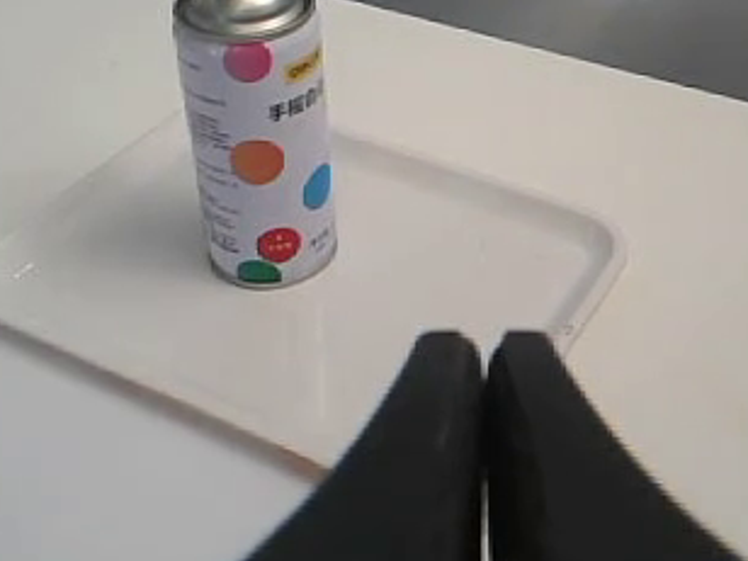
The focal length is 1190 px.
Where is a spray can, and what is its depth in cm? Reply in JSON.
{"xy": [244, 27], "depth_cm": 46.0}
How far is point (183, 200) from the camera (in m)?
0.60
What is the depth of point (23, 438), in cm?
47.2
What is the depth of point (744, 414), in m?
0.49
